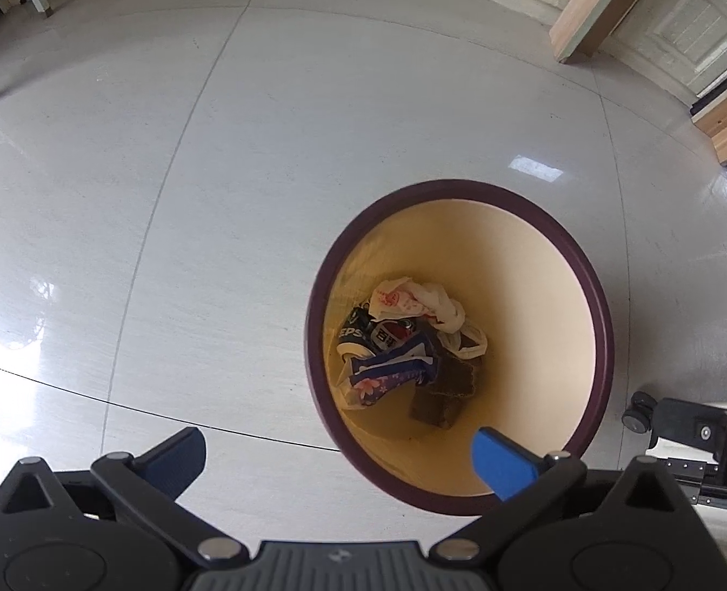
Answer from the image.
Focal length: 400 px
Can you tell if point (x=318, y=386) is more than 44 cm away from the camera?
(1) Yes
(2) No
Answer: 2
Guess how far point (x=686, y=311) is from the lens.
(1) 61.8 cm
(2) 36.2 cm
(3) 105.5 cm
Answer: 1
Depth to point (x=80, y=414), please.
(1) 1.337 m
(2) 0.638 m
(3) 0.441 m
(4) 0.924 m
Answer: 3
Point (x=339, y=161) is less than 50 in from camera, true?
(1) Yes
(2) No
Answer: 1
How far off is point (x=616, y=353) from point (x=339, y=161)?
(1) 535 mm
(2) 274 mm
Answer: 1
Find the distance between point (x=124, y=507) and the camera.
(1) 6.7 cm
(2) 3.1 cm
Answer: 1
